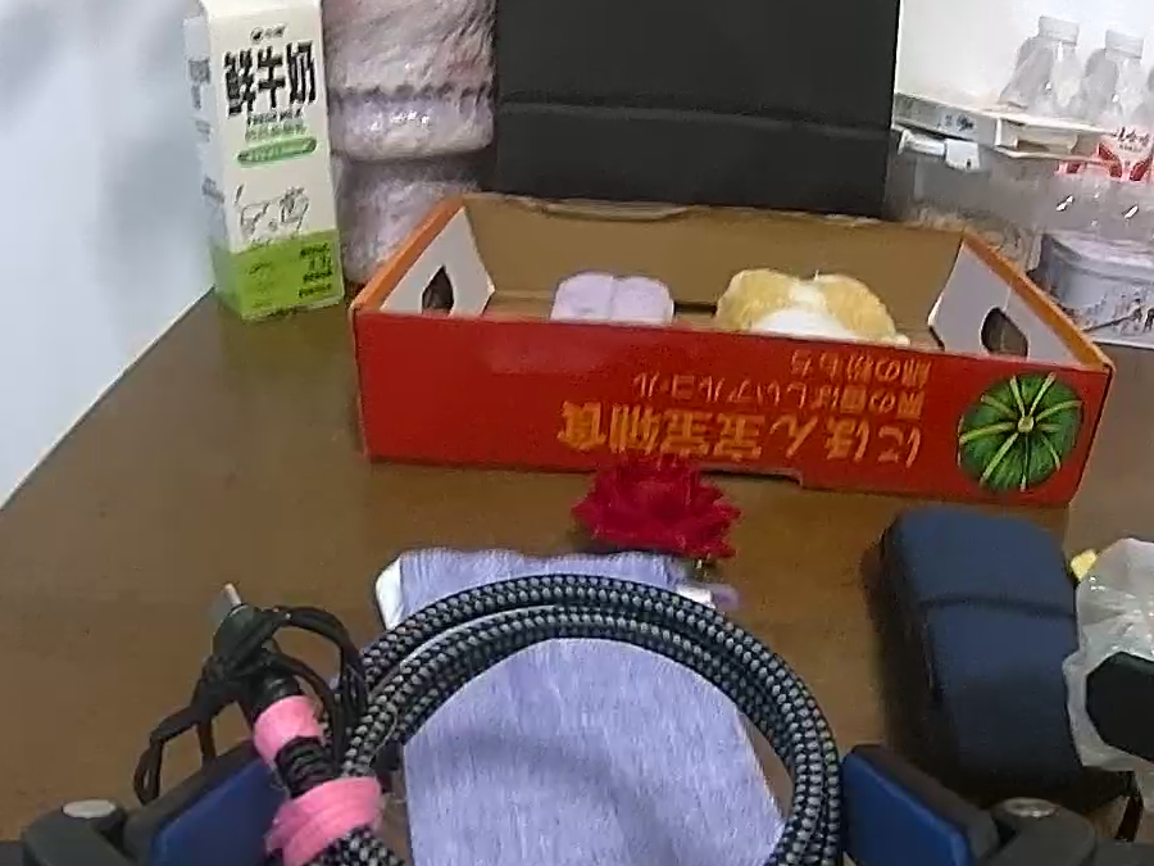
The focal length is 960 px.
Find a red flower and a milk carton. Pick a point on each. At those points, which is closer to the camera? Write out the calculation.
Red flower: at (654, 509), depth ≈ 33.3 cm
Milk carton: at (259, 144), depth ≈ 51.9 cm
Compare the depths: 33.3 < 51.9
Closer: red flower
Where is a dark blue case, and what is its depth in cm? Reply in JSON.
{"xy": [975, 619], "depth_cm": 27.8}
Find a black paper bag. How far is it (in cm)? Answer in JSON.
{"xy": [699, 16], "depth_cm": 52.2}
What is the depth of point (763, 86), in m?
0.54
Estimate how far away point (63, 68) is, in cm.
63.4
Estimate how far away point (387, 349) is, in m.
0.38
